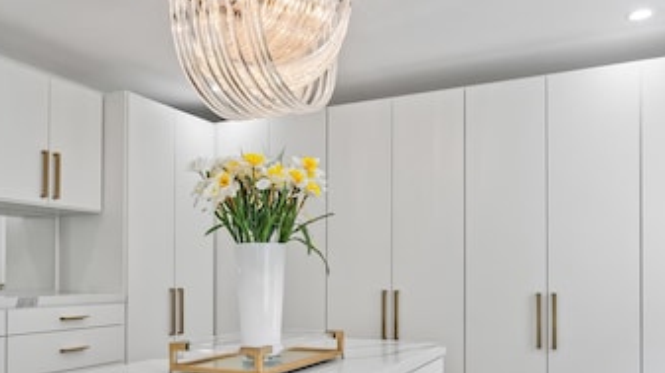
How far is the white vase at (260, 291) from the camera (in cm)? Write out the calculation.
Opposite edges: (271, 242), (271, 353)
True span ≈ 31.9 cm
Span in the image = 353 - 242 = 111 px
Focal length ≈ 580 px
Depth = focal length * true span / span in the image = 580 * 31.9 / 111 = 166.7 cm
